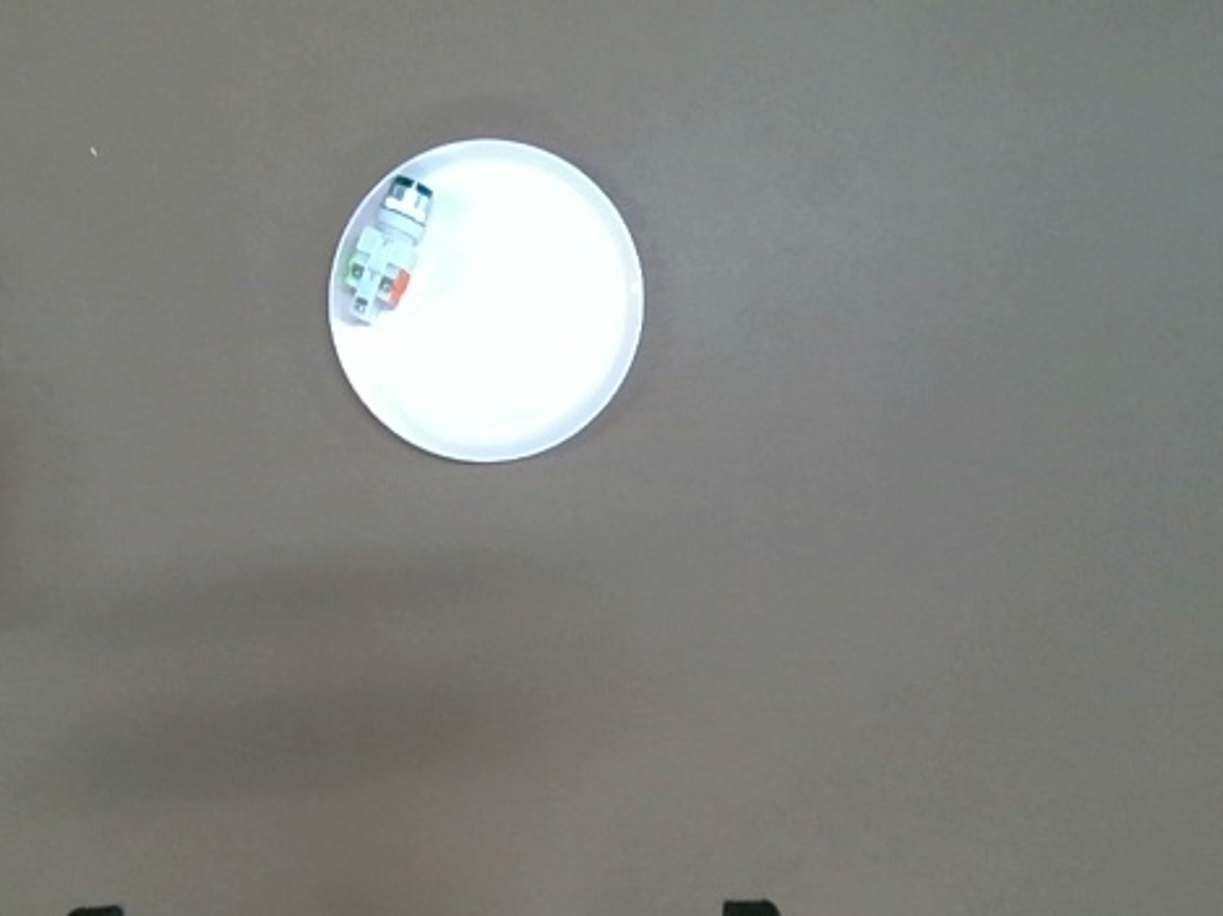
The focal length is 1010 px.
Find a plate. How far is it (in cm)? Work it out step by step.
Location: (504, 348)
Edge pixels: (486, 142), (486, 460)
Size in the image = 460 - 142 = 318 px
Actual size ~ 18.3 cm
Distance = focal length * actual size / size in the image = 1010 * 18.3 / 318 = 58.1 cm
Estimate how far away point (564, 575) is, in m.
0.630
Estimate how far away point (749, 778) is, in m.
0.647
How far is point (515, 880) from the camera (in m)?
0.664
